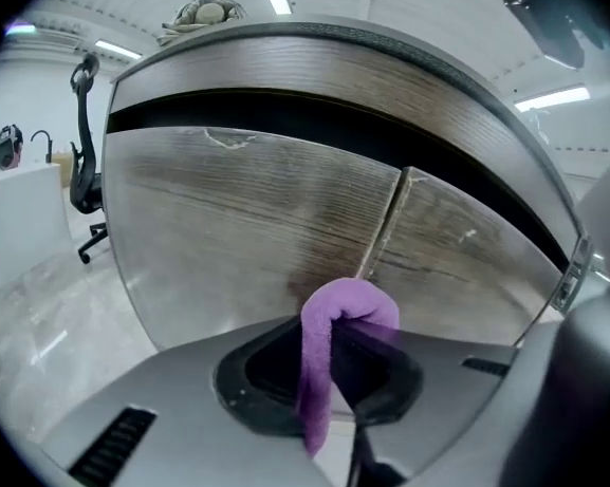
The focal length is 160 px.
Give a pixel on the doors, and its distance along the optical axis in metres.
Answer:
(242, 223), 0.120 metres

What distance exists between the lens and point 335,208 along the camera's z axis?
0.10m

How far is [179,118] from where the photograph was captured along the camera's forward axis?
0.309 ft

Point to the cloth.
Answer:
(350, 303)

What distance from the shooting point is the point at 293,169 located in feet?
0.33

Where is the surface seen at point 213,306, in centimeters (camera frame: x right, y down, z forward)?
(-10.7, 7.4, 16.6)

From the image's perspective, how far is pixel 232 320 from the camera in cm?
16.9

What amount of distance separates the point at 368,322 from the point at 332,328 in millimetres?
23

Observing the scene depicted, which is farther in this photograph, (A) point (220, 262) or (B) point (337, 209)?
(A) point (220, 262)

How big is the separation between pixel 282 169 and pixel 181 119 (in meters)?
0.11

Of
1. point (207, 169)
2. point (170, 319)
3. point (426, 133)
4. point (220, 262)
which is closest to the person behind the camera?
point (426, 133)

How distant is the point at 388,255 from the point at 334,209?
0.05 metres

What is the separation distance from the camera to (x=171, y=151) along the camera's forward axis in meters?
0.10

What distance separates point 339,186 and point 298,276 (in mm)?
77

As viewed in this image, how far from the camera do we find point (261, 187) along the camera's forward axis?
0.11 m

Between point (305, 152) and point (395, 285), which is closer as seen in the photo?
point (305, 152)

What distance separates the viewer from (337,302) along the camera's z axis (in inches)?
3.60

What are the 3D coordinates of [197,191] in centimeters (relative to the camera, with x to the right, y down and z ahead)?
(-9.0, -4.3, 11.6)

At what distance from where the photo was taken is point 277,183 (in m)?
0.10
